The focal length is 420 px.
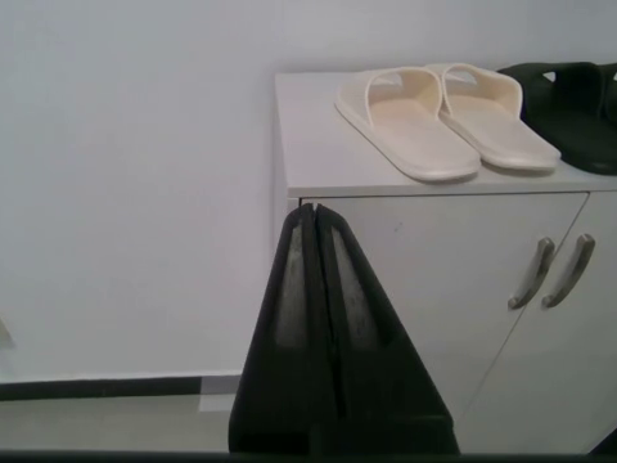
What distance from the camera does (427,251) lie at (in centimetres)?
32.5

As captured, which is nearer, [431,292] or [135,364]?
[431,292]

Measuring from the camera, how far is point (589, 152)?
318mm

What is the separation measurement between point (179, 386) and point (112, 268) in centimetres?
30.4

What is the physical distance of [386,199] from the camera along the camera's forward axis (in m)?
0.289

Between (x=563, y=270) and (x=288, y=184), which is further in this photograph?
(x=563, y=270)

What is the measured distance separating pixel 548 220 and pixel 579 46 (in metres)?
0.307

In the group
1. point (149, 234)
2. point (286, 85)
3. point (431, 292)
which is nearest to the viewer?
point (431, 292)

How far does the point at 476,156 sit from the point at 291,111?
0.524 feet

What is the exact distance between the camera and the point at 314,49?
1.508 ft

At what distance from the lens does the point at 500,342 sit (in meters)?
0.419

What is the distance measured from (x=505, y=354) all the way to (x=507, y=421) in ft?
0.531

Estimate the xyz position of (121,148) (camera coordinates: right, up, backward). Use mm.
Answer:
(-226, 100, -491)

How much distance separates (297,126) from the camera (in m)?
0.345

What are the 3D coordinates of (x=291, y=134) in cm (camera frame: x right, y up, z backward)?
(-1.4, 7.6, -33.1)

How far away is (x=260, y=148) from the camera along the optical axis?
51.3 centimetres

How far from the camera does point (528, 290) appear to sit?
36.0cm

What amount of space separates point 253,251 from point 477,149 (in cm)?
36.8

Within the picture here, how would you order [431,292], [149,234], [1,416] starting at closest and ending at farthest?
[431,292]
[149,234]
[1,416]

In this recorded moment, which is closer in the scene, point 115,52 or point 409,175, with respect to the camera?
point 409,175

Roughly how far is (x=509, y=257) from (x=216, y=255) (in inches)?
15.42

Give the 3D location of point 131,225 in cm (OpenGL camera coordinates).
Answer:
(-24.2, 0.8, -55.5)

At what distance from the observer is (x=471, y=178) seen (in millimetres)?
299
